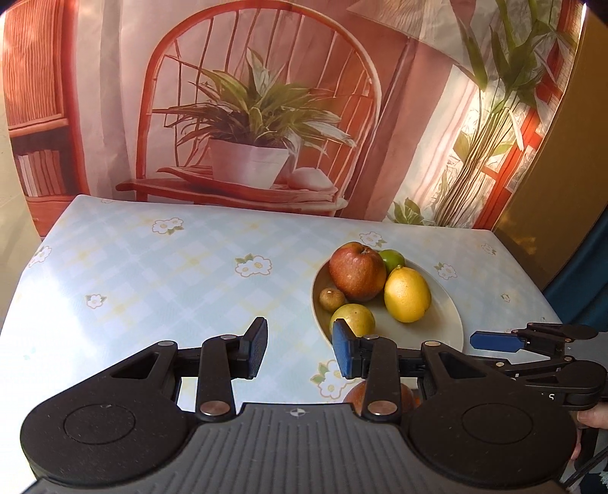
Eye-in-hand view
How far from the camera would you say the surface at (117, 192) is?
42.7 centimetres or so.

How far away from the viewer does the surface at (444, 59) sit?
About 33.9 centimetres.

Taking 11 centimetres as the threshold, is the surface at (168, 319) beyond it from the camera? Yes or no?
yes

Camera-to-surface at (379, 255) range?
Somewhere near 29.2 centimetres.

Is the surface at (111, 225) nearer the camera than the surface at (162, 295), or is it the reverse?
The surface at (162, 295) is the nearer one.

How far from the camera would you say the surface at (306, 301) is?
The camera is 29.8 centimetres from the surface at (306, 301).

